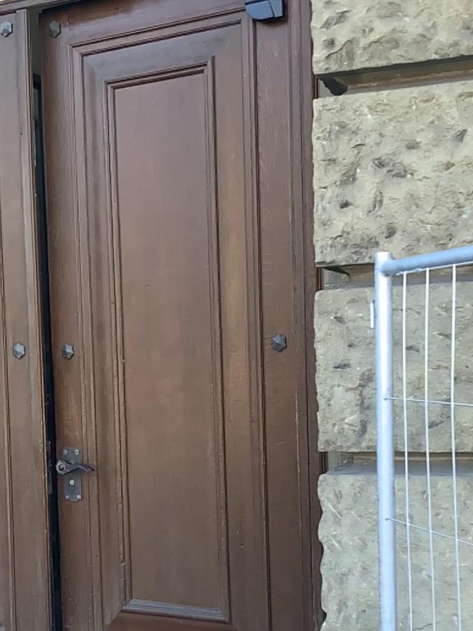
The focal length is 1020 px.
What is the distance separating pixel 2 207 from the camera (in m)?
4.15

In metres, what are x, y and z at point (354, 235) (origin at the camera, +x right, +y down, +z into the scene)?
(0.31, -0.21, 2.72)

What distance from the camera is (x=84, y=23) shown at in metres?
4.07

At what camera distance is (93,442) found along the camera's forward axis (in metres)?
4.05

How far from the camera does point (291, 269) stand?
3649 mm

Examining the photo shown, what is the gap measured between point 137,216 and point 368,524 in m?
1.72

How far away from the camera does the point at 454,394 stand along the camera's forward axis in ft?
8.66

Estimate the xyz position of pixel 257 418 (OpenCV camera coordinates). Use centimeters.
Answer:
(8, 38, 371)

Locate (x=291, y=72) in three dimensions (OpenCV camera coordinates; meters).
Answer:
(0.19, -0.85, 3.69)

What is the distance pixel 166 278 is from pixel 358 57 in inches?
55.3

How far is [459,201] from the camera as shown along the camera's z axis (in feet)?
8.79

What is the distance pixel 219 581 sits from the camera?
3781 millimetres

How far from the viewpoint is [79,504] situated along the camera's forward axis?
13.3ft

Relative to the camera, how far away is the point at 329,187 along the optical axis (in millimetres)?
2751
